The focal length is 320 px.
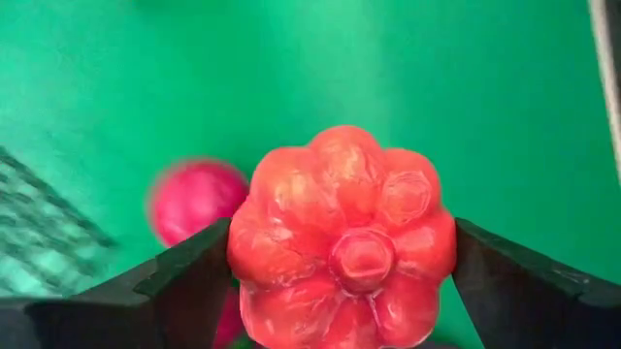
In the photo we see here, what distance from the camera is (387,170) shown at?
0.093 m

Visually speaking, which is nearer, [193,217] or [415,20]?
[193,217]

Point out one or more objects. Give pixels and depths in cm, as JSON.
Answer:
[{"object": "lobed red tomato", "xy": [342, 237], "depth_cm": 8.6}]

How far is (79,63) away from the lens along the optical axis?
0.867ft

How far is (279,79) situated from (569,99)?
0.689ft

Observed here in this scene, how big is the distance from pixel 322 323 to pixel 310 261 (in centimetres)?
1.7

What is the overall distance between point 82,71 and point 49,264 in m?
0.165

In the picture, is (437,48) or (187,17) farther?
(187,17)

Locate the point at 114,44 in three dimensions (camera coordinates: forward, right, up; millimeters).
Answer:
(261, -167, 112)

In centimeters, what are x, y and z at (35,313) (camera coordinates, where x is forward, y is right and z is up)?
(3.8, -3.4, -1.6)

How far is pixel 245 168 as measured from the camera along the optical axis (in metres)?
0.245

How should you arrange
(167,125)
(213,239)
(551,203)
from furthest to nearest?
(167,125) > (551,203) > (213,239)

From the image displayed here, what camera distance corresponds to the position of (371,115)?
9.27 inches

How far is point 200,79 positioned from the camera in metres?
0.251

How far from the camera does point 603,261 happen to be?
0.216 metres

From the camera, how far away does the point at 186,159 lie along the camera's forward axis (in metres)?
0.251

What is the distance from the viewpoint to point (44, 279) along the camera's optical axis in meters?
0.262

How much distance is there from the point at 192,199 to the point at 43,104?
0.629 feet
